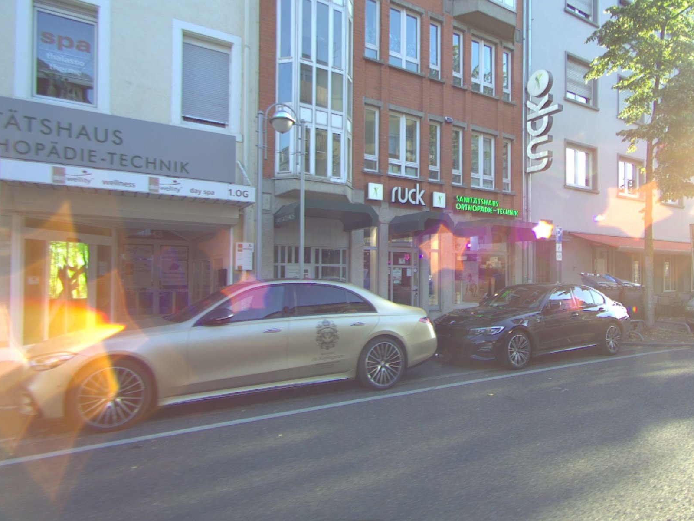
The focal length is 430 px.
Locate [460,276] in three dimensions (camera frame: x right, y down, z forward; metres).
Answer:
(3.63, 0.51, 13.46)

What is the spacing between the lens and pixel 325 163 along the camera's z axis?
10.1 m

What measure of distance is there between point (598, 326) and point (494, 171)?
20.8 ft

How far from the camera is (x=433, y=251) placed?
12.5 meters

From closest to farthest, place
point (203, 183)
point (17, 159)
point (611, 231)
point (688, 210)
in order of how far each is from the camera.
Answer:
point (17, 159)
point (203, 183)
point (611, 231)
point (688, 210)

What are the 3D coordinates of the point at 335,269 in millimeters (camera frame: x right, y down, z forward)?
(-291, 237, 11509)

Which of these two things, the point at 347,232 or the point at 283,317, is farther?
the point at 347,232

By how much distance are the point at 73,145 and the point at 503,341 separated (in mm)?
7657

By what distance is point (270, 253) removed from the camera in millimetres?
9794

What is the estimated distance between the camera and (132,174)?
746 cm

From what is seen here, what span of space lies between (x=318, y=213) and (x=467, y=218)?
440 cm

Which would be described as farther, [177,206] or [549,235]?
[549,235]

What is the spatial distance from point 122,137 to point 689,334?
13424mm

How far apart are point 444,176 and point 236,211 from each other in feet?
20.0

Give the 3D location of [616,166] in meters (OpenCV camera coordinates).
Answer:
(11.12, -3.75, 17.10)

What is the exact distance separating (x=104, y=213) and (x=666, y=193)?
12368 millimetres

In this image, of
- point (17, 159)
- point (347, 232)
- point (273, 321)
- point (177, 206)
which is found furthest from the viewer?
point (347, 232)

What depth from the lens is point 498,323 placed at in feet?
23.2

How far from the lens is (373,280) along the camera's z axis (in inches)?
442

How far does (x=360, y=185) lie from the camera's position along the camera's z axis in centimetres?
1092

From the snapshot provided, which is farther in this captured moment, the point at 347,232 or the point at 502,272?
the point at 502,272

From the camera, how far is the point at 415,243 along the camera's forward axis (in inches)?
469

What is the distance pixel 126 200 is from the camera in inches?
320
